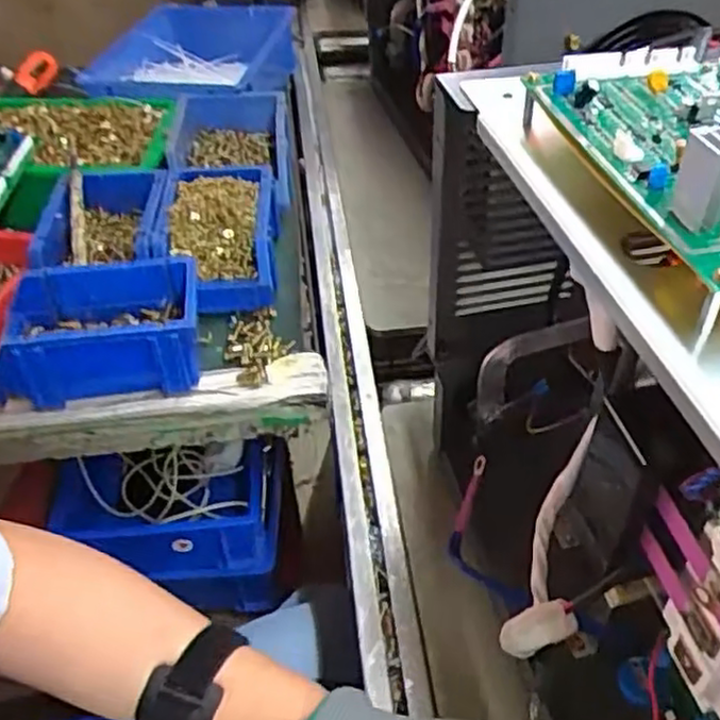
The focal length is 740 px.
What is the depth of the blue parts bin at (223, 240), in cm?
70.2
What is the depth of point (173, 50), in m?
0.928
